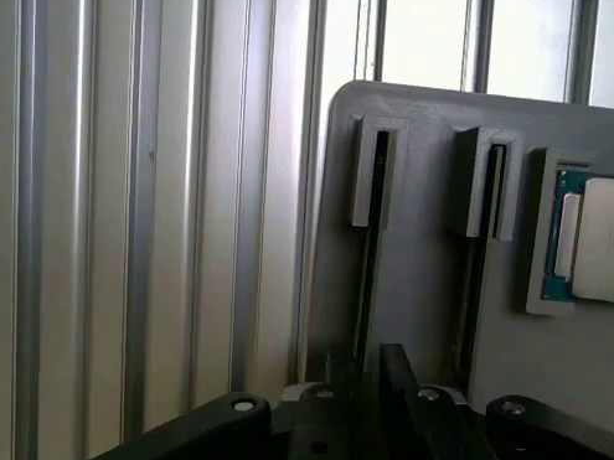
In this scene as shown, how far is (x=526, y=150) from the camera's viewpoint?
171mm

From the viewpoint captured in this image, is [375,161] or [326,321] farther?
[326,321]

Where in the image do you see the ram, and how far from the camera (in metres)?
(364, 275), 0.174 metres

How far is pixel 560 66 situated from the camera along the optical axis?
0.579ft

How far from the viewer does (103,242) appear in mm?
183

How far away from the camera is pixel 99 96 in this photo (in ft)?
0.586

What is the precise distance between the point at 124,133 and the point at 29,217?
48 millimetres

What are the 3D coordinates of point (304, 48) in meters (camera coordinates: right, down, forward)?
(-0.001, -0.066, 0.177)

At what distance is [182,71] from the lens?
178 mm

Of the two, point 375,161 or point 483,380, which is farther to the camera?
point 483,380

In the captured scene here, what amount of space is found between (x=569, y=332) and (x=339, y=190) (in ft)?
0.331

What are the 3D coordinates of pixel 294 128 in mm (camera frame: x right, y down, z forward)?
(-4, -37, 180)

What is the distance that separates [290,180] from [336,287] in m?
0.043

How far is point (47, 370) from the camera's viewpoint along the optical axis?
0.186m

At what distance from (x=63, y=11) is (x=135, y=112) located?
1.70 inches

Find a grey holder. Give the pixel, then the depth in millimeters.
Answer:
(427, 288), 176 millimeters

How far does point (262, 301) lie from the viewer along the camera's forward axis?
0.184m

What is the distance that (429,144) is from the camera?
172 millimetres

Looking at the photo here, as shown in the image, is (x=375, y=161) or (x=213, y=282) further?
(x=213, y=282)
